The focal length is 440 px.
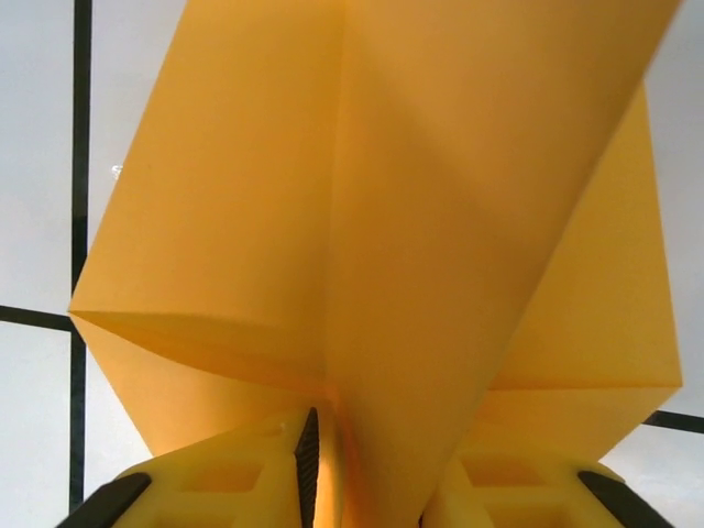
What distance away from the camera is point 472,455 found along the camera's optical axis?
0.07 meters

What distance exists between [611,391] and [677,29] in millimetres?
75

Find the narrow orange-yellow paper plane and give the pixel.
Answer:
[374,198]

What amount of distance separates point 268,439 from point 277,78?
70 millimetres

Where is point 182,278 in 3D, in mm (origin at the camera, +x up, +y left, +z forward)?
(-2, 36, 92)

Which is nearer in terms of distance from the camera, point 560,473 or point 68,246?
point 560,473

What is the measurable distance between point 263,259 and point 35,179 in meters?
0.06

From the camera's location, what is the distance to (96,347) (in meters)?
0.09

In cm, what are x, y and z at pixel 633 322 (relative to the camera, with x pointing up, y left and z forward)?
(-1.2, -6.1, 9.4)

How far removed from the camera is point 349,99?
8.8 cm

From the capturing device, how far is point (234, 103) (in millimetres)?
88

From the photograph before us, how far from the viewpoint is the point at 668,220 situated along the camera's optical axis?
92mm

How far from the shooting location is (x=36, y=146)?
0.319 ft

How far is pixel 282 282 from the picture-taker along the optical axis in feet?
0.31

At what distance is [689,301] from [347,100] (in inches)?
3.39

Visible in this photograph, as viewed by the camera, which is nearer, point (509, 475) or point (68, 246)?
point (509, 475)

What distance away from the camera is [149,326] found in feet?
0.30
